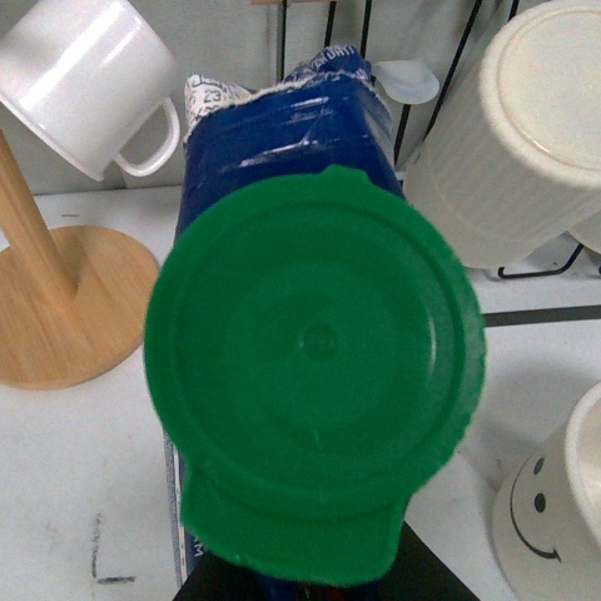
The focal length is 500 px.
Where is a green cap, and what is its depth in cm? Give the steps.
Position in the image: (316, 363)
Endpoints: (204, 546), (398, 198)
Apparent size = √((398 - 204)² + (546 - 198)²) = 398 px
True size ≈ 4.4 cm
Distance from the camera = focal length × true size / apparent size = 500 × 4.4 / 398 = 5.5 cm
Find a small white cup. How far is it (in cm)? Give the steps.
Position in the image: (84, 75)
Endpoints: (44, 141), (151, 29)
Apparent size = √((151 - 44)² + (141 - 29)²) = 155 px
True size ≈ 6.5 cm
Distance from the camera = focal length × true size / apparent size = 500 × 6.5 / 155 = 21.0 cm
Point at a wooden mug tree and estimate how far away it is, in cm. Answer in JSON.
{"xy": [54, 307], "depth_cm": 30.2}
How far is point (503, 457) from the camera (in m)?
0.253
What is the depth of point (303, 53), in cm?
28.9
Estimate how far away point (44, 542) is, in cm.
23.5
